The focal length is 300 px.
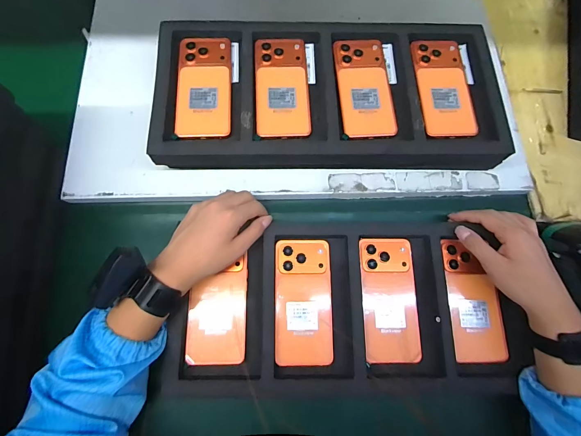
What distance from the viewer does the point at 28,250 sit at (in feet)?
1.240

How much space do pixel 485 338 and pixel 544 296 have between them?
0.307ft

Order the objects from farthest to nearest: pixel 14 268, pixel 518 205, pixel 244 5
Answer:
1. pixel 244 5
2. pixel 518 205
3. pixel 14 268

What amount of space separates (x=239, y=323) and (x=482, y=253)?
1.082 feet

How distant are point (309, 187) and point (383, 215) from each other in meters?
0.121

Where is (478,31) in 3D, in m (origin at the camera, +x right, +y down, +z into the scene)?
(0.288, -0.285, 0.466)

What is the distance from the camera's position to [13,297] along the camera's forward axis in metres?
0.353

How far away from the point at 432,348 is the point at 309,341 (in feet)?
0.525

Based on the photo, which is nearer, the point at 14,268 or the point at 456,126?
the point at 14,268

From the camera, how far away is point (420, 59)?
45.7 cm

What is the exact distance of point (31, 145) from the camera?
1.259 ft

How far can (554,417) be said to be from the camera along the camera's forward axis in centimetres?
34.8

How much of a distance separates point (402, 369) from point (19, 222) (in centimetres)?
50.8

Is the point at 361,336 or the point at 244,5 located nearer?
the point at 361,336

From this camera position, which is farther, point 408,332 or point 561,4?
point 561,4

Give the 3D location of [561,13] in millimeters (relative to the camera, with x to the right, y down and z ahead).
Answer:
(506, -382, 570)

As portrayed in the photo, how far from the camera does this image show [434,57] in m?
0.458

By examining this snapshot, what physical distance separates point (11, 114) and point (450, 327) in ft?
1.955

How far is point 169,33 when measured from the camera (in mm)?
440

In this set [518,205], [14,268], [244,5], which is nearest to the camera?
[14,268]

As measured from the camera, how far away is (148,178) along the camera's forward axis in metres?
0.448

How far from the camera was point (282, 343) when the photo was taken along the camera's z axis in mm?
398

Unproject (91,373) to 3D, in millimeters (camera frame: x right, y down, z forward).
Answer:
(-205, 161, 316)
